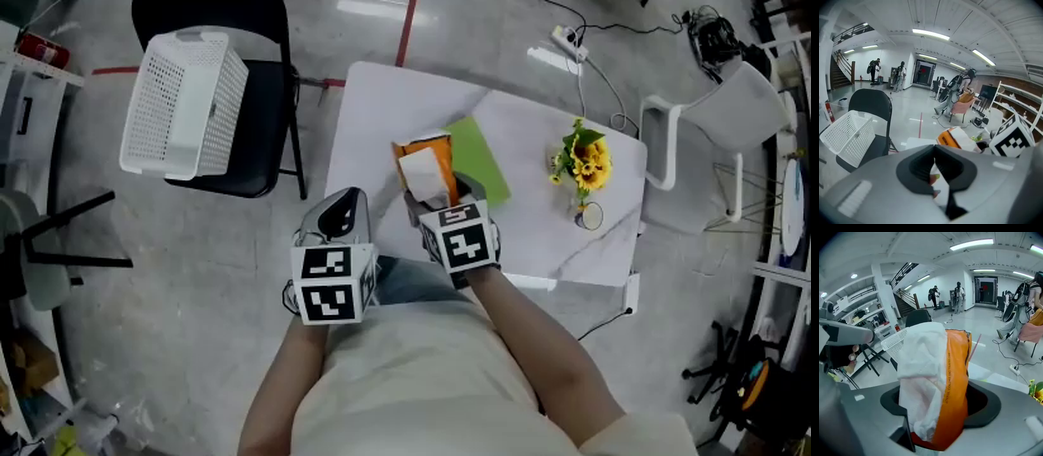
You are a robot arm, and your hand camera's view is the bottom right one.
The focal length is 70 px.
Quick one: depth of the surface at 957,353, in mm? 80 mm
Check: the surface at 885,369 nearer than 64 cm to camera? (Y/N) N
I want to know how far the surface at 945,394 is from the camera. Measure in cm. 6.1 cm
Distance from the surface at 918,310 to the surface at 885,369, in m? 1.276 m
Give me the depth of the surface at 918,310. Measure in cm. 58.7 cm
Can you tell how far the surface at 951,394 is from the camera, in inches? 2.4 in
